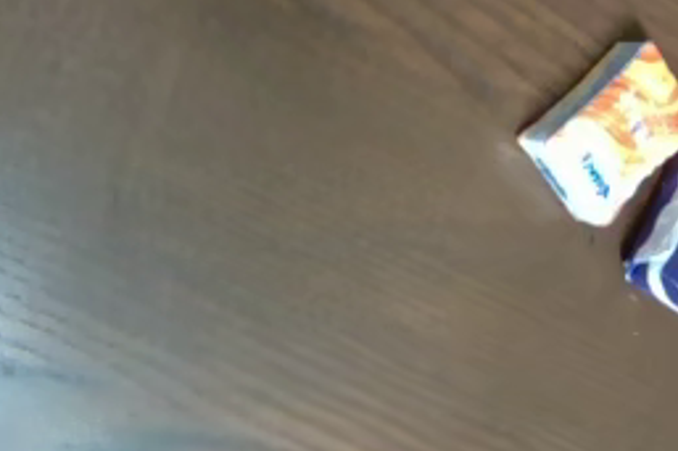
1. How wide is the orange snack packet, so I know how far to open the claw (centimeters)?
5.0 centimetres
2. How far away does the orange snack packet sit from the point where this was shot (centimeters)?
38.3 centimetres
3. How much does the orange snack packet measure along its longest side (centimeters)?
7.3 centimetres
